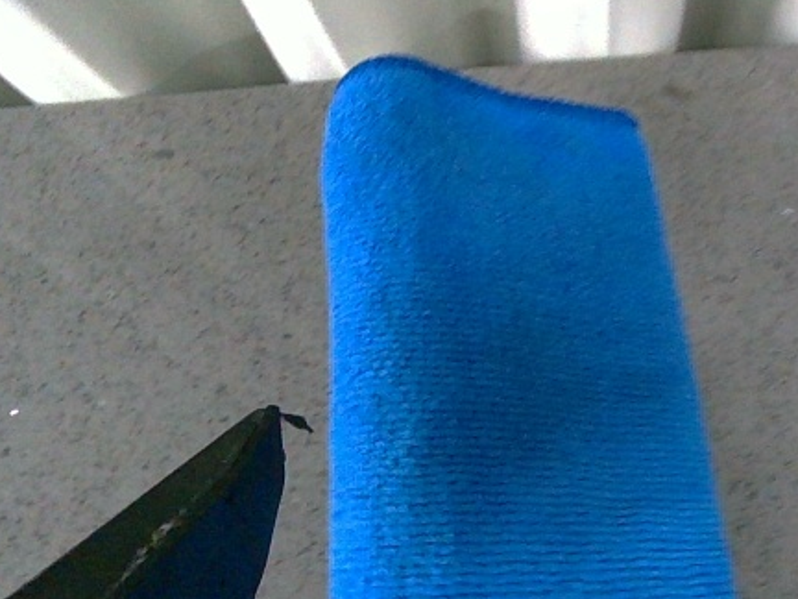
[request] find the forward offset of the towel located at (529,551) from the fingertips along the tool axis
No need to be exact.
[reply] 4 cm
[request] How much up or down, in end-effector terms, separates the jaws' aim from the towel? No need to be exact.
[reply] 7 cm down
